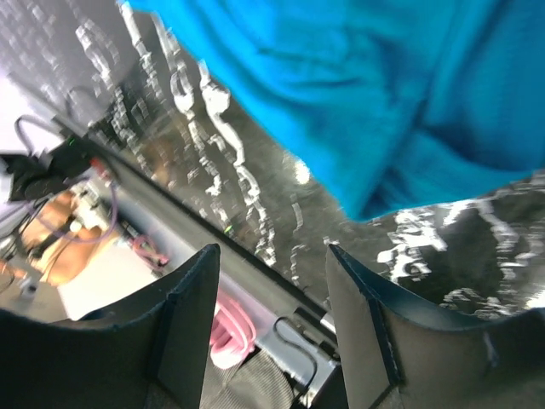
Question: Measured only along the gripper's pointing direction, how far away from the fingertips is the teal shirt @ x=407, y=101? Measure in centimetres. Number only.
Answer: 1.5

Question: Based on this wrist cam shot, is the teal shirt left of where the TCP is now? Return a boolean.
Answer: False

